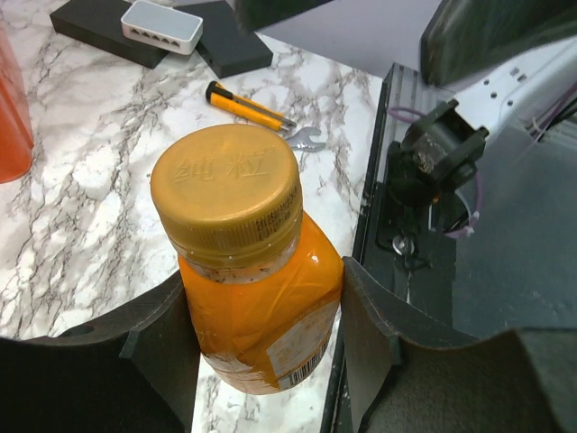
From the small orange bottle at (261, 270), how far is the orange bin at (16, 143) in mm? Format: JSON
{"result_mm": 410}
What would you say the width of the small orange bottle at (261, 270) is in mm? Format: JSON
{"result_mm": 48}
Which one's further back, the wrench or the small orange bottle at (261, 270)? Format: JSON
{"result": "wrench"}
